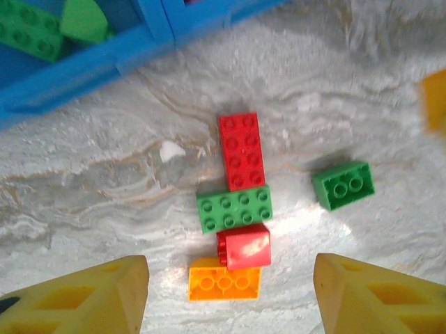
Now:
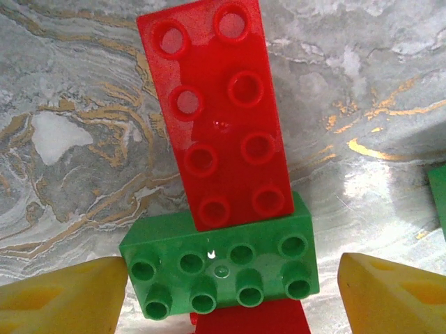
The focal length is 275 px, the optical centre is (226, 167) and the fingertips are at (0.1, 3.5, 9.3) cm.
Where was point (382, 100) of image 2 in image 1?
[296, 148]
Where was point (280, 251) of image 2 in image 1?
[259, 200]
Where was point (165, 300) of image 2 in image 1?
[214, 222]
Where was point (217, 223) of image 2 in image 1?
[238, 187]
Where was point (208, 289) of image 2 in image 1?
[231, 216]
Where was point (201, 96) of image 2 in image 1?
[237, 141]
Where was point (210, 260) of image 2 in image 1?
[233, 204]
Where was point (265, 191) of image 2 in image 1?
[256, 175]
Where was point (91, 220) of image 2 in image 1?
[176, 189]
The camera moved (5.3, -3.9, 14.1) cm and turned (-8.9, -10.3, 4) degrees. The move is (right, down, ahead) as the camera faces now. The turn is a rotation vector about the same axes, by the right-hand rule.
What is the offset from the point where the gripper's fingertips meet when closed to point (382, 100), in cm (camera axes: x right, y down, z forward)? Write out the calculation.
In image 1: (296, 148)
Lens distortion: small
With the camera's turn undone = (296, 148) rotated by (8.9, 10.3, -4) degrees = (351, 94)
Shift in x = 351 - 382 = -31 px
Pixels from centre = 351 - 226 = 125 px
Depth = (focal length * move right - pixels from centre * move ahead) / shift = (275 * 5.3 - 125 * 14.1) / (-31) = (1457.5 - 1762.5) / (-31) = -305 / (-31) = 9.8 cm
Right of the camera = (x - centre x) * depth / focal length = (382 - 226) * 9.8 / 275 = 5.6 cm
Down from the camera = (y - centre y) * depth / focal length = (100 - 167) * 9.8 / 275 = -2.4 cm
Offset = (right, down, depth) - fingertips = (5.6, -2.4, 9.8) - (0.1, 3.5, 9.3) = (5.5, -5.9, 0.5) cm
Between the fingers? no
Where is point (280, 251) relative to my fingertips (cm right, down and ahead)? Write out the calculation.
In image 1: (259, 200)
Lens distortion: small
With the camera's turn undone = (259, 200) rotated by (8.9, 10.3, -4) degrees = (311, 153)
Shift in y = 153 - 251 = -98 px
Pixels from centre = 153 - 167 = -14 px
Depth = (focal length * move down - pixels from centre * move ahead) / shift = (275 * (-3.9) - (-14) * 14.1) / (-98) = (-1072.5 - (-197.4)) / (-98) = -875.1 / (-98) = 8.9 cm
Right of the camera = (x - centre x) * depth / focal length = (280 - 226) * 8.9 / 275 = 1.7 cm
Down from the camera = (y - centre y) * depth / focal length = (251 - 167) * 8.9 / 275 = 2.7 cm
Offset = (right, down, depth) - fingertips = (1.7, 2.7, 8.9) - (0.1, 3.5, 9.3) = (1.6, -0.8, -0.4) cm
Between the fingers? yes
